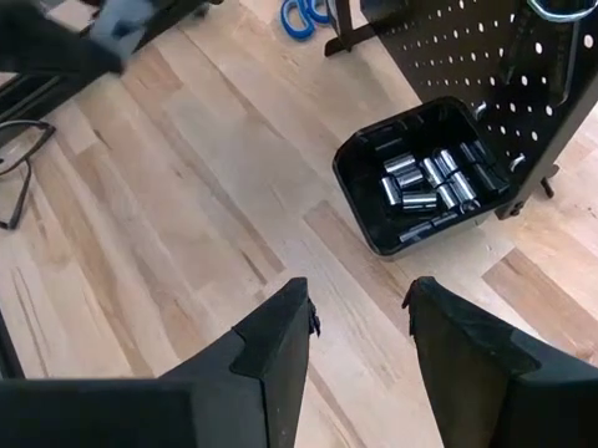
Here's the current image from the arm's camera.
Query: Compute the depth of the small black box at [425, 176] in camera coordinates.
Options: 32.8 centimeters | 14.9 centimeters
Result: 32.8 centimeters
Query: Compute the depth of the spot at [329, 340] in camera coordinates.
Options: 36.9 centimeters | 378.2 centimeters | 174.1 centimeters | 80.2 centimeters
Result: 36.9 centimeters
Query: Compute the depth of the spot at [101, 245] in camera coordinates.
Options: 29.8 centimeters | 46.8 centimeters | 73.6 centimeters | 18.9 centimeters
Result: 46.8 centimeters
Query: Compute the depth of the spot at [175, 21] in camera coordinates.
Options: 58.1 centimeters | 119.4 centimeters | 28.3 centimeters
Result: 58.1 centimeters
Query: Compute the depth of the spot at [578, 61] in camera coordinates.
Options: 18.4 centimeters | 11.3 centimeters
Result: 18.4 centimeters
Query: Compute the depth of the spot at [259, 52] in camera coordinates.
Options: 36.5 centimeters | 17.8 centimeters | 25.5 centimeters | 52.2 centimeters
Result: 52.2 centimeters
